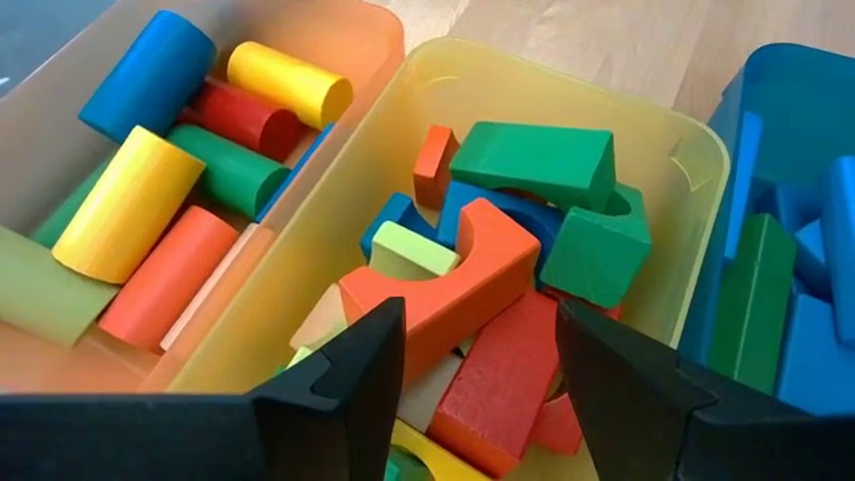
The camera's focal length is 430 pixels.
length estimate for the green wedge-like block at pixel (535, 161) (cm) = 6.4
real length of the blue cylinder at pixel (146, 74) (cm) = 6.3
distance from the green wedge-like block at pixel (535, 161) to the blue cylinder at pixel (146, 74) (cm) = 17.1
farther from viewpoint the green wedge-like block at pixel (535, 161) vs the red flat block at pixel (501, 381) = green wedge-like block
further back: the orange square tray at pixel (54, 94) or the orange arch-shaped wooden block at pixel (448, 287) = orange square tray
